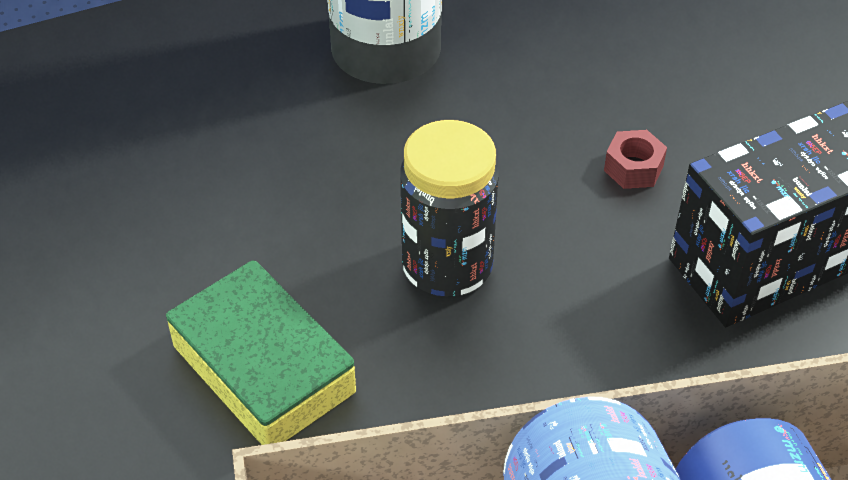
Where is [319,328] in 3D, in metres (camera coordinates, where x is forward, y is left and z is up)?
(0.835, 0.066, -0.056)

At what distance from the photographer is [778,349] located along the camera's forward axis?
86.7 centimetres

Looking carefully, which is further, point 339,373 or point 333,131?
point 333,131

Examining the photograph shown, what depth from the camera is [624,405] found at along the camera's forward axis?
69.2 centimetres

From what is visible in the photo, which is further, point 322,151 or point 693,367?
point 322,151

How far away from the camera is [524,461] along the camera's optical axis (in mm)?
669

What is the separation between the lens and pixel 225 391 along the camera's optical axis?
2.695 ft

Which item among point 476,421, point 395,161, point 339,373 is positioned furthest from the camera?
point 395,161

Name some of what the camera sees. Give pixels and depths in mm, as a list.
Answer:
- sponge (262, 353): 823 mm

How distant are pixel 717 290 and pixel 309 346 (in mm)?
270

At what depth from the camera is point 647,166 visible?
946 millimetres

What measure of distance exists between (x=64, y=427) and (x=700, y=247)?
424mm

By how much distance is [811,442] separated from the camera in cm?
77.8

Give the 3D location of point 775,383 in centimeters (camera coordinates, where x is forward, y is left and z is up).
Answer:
(71.9, -19.1, -7.8)

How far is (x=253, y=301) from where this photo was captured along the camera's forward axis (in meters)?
0.849

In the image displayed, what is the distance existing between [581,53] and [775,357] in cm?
31.3

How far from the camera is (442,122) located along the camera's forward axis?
2.763 feet

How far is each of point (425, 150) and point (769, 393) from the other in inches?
10.05
